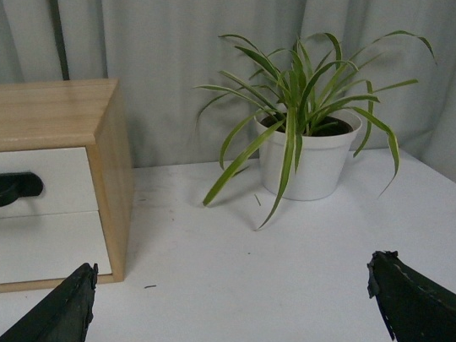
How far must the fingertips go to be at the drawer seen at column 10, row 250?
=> roughly 38.6 cm
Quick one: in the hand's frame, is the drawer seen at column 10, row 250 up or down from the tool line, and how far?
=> down by 19.9 cm
